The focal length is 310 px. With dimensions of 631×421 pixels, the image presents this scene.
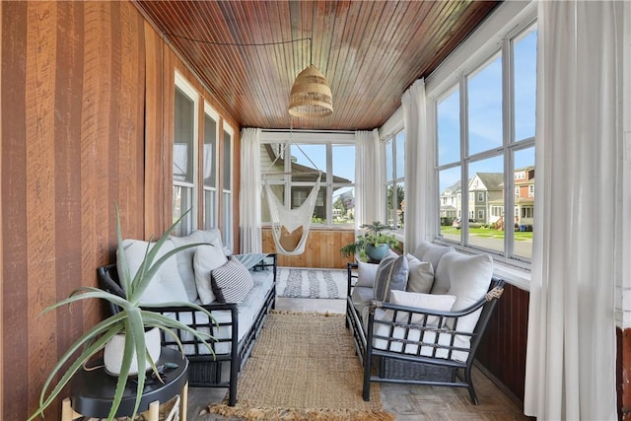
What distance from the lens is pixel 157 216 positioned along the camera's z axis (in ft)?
7.72

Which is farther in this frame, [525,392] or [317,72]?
[317,72]

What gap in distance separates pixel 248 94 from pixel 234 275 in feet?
8.19

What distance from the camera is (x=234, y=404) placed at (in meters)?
1.65

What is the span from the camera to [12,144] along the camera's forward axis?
1185mm

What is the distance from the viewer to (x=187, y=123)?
3014 mm

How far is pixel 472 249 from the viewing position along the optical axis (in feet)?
8.38

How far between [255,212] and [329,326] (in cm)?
288

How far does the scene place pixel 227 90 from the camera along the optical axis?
11.8 ft

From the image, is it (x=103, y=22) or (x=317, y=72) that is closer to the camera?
(x=103, y=22)

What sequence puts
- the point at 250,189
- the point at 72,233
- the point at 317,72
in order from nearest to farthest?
the point at 72,233 → the point at 317,72 → the point at 250,189

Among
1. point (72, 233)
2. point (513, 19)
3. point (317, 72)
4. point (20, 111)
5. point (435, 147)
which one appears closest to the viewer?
point (20, 111)

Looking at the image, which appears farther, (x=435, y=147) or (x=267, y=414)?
(x=435, y=147)

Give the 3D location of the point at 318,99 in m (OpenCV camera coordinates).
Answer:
(0.03, -0.83, 2.29)

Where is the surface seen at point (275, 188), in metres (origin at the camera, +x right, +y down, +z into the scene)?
(-0.73, -0.40, 5.58)

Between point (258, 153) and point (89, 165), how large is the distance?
149 inches

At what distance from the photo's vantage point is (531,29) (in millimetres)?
1904

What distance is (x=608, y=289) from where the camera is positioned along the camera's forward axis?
3.75 feet

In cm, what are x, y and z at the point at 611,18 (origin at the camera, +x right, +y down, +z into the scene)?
(112, -73, 115)

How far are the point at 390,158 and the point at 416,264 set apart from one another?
3176 mm

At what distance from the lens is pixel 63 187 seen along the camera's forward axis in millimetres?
1435

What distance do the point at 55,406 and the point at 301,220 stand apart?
3625 millimetres

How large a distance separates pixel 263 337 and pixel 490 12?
2954 mm
